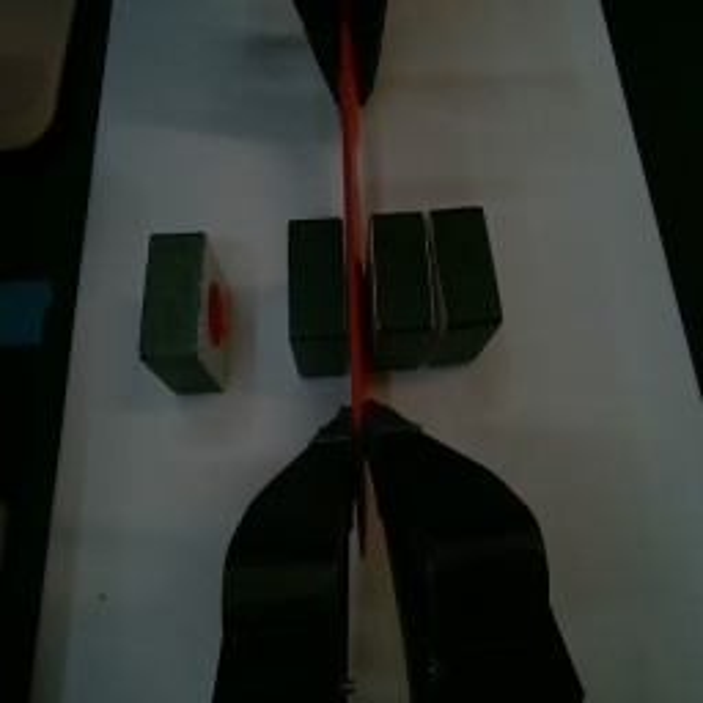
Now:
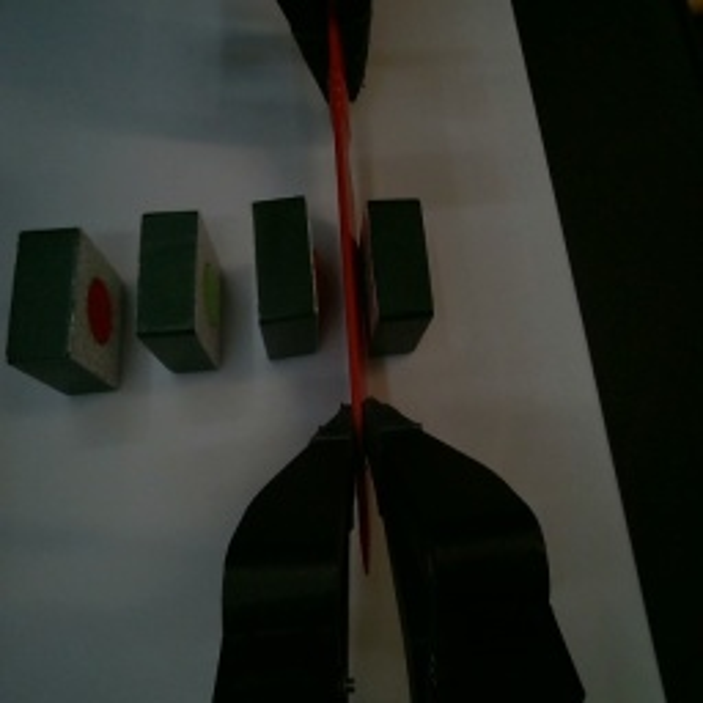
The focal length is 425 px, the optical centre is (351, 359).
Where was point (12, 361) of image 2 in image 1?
[143, 357]
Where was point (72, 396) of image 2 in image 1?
[181, 395]
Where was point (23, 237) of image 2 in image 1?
[154, 239]
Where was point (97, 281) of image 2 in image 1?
[214, 285]
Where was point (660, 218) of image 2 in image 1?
out of view
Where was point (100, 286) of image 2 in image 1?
[216, 291]
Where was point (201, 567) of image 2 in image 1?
hidden
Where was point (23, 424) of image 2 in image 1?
[134, 419]
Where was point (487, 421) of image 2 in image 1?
[590, 446]
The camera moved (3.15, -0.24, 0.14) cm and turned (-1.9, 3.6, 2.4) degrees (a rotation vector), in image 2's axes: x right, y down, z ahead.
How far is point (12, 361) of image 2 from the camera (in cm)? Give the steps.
Match in image 1: (143, 357)
Lens distortion: small
With the camera's turn undone = (143, 357) rotated by (1.9, -3.6, -2.4) degrees = (109, 352)
Parallax in x = 109 - 12 = 97 px
Pixels from centre = 109 - 351 = -242 px
Depth = (focal length · move right - pixels from centre · move ahead) / parallax = (425 · 3.15 - (-242) · 0.14) / 97 = (1338.75 - (-33.88)) / 97 = 1372.63 / 97 = 14.2 cm
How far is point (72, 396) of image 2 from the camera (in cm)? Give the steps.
Match in image 1: (181, 395)
Lens distortion: small, but non-square pixels can throw off triangulation
Depth ≈ 17.2 cm
